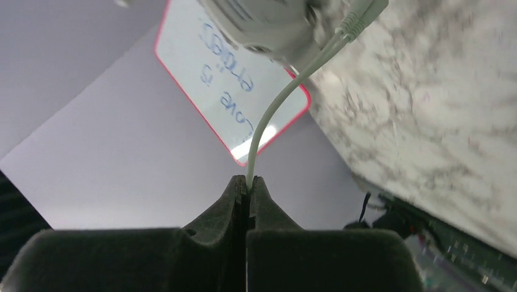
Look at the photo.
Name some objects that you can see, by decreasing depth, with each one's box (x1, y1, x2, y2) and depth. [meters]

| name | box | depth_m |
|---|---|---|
| whiteboard with pink frame | [155, 0, 311, 165] | 0.619 |
| white plastic device | [199, 0, 320, 73] | 0.262 |

